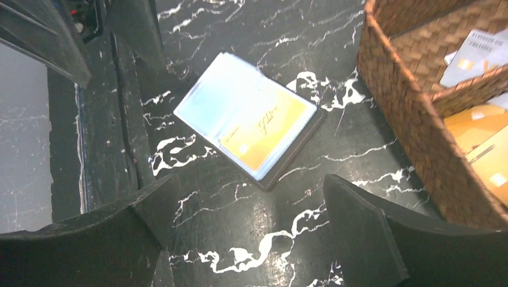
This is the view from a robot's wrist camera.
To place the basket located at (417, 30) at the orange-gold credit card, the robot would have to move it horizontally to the left in the image.
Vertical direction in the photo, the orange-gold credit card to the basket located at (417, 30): up.
